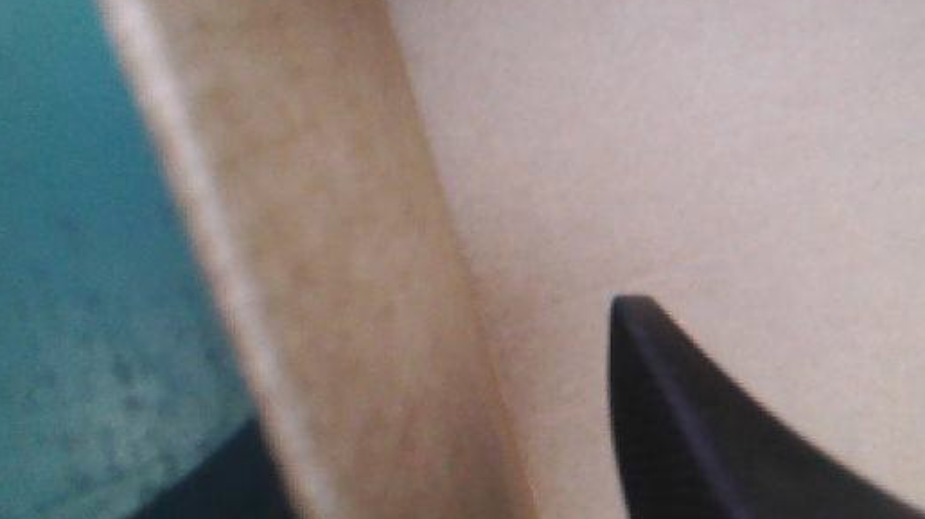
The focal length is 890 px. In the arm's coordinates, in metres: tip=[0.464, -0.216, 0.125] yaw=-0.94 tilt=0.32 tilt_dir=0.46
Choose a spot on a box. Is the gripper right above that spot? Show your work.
Box: at (502, 36)
Spot straight below the gripper: (487, 288)
Offset right in the image ≈ 0.003 m
Offset up in the image ≈ 0.047 m
Image right, in the arm's axes = (cos(yaw), sin(yaw)) = (cos(-0.94), sin(-0.94)) = (0.590, -0.808)
Image up, in the arm's axes = (-sin(yaw), cos(yaw)) = (0.808, 0.590)
Move = offset right * image right + offset up * image up = 0.003 * (0.590, -0.808) + 0.047 * (0.808, 0.590) = (0.040, 0.025) m
New position = tip + move = (0.464, -0.216) + (0.040, 0.025) = (0.504, -0.191) m
Length of the move = sqrt(0.040^2 + 0.025^2) = 0.047 m
Lined up (within 0.02 m)? 0.047 >= 0.02, so no
